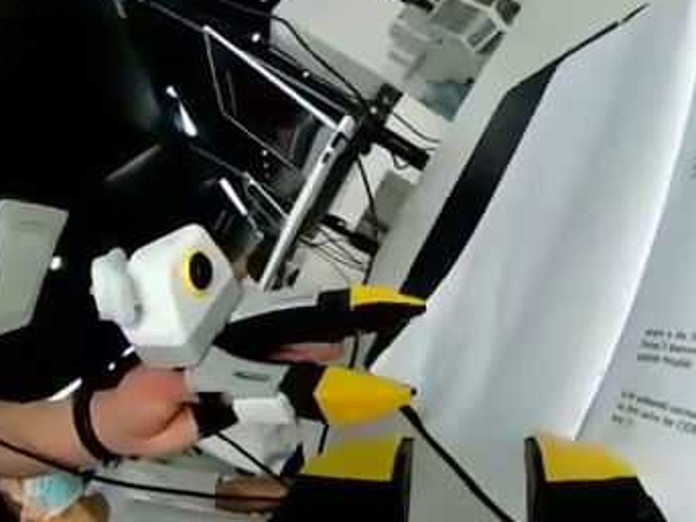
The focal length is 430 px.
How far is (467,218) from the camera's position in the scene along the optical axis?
325 mm

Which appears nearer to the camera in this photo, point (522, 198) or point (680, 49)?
point (680, 49)

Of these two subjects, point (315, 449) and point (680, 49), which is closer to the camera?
point (680, 49)

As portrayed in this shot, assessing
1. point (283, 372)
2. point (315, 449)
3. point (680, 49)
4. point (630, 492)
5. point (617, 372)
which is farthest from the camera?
point (315, 449)

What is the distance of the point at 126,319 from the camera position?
0.745 ft

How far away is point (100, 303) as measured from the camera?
0.221 meters

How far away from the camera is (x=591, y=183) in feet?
0.572

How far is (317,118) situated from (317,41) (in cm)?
419.8

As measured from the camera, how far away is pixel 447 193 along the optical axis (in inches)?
16.47

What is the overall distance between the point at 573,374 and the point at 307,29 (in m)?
4.691

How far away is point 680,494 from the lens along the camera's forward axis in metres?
0.067

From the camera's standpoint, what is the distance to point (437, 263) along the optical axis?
34.1cm

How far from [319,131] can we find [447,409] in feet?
1.495

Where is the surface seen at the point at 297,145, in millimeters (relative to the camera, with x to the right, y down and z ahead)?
(-91, -191, 703)

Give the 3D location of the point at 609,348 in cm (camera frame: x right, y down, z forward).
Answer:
(8.2, 2.9, 11.6)

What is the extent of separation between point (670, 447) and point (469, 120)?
49.1 centimetres

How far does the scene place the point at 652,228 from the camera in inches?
4.71

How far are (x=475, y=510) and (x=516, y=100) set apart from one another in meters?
0.360

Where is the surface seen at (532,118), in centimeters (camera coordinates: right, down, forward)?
(14.2, -11.4, 30.3)

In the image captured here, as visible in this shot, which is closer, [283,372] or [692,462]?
[692,462]

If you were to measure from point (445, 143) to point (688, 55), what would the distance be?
17.67 inches

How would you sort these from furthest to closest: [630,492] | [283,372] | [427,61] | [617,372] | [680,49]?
1. [427,61]
2. [283,372]
3. [680,49]
4. [617,372]
5. [630,492]

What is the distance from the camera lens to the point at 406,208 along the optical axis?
22.47 inches
